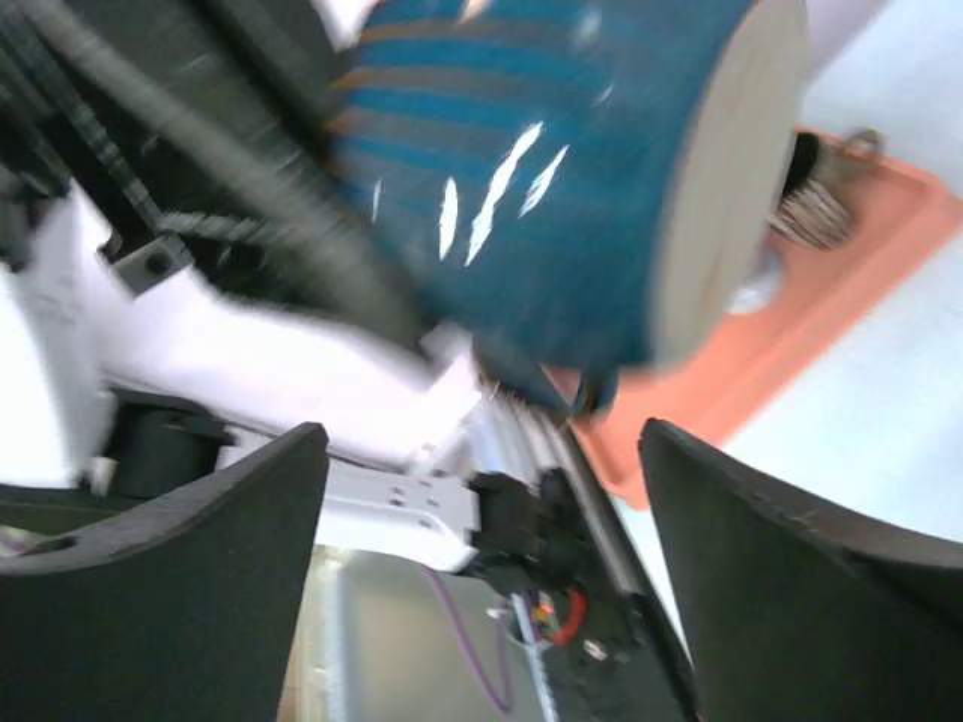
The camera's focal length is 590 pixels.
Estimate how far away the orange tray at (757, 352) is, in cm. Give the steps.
Actual span ≈ 34.4 cm
Edges: (597, 473), (929, 174)
Span in pixels = √((929 − 597)² + (473 − 174)²) = 447 px
Depth = focal length × actual span ÷ span in pixels = 590 × 34.4 ÷ 447 = 45.4 cm
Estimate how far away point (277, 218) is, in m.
0.109
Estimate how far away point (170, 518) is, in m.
0.085
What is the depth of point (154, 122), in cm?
10.9
